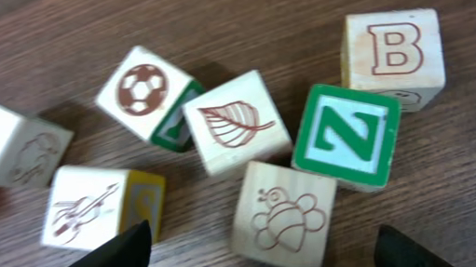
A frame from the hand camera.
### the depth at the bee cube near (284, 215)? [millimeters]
About 98 millimeters

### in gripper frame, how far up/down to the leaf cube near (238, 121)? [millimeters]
28 millimeters up

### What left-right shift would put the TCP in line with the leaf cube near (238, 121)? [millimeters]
9 millimeters left

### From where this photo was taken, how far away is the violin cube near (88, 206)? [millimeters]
About 114 millimeters

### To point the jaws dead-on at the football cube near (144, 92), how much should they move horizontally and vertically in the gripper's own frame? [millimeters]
48 millimeters left, 33 millimeters up

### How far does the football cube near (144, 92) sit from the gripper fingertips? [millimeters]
About 75 millimeters

